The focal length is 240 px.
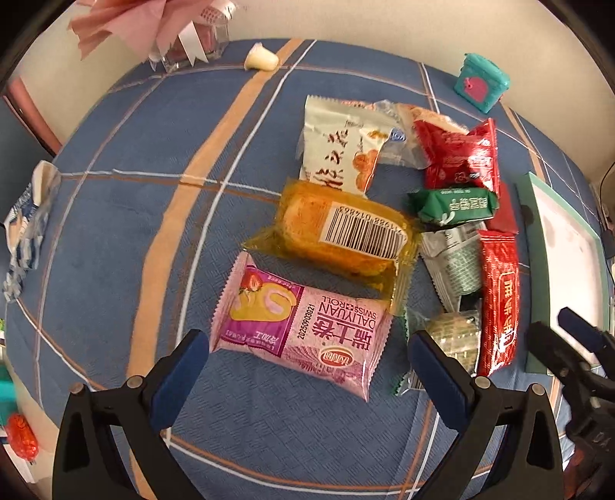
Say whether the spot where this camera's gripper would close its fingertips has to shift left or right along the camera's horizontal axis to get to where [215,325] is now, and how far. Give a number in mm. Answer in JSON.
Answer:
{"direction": "left", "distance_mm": 52}

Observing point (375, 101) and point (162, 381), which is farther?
point (375, 101)

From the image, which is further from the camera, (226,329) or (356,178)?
(356,178)

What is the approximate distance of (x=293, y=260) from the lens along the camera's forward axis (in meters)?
0.163

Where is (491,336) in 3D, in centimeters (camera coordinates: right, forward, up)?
(13.1, 12.4, -5.1)

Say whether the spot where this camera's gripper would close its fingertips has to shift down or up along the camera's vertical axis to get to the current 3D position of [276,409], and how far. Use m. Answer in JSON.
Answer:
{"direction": "down", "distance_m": 0.058}

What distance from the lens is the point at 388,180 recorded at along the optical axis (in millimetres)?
195

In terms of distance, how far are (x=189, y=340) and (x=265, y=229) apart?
107mm

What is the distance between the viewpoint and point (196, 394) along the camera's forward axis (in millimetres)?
130

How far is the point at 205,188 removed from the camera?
190 mm

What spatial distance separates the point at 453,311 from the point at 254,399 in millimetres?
152

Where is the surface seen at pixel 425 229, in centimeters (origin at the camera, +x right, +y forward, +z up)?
(8.9, 16.1, 2.7)

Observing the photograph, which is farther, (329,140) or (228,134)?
(228,134)

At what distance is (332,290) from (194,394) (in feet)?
0.395

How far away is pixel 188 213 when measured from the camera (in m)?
0.180

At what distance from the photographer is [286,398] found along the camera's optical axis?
5.24 inches

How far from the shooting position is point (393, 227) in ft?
0.413

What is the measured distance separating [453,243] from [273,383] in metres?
0.155

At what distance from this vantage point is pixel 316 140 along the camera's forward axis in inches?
6.16

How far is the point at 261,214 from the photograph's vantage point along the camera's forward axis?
18.0cm

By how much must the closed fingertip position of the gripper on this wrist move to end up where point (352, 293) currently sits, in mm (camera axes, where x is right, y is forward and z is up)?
(31, 26, 15)

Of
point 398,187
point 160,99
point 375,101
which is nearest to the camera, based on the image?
point 398,187

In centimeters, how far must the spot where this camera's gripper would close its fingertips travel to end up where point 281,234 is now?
5.4

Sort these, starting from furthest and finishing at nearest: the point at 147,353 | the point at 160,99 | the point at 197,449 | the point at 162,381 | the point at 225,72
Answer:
the point at 225,72, the point at 160,99, the point at 147,353, the point at 197,449, the point at 162,381

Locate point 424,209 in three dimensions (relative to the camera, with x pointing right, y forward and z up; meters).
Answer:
(0.081, 0.145, 0.038)

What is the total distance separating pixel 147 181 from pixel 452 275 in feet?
0.947

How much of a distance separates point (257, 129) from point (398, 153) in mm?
148
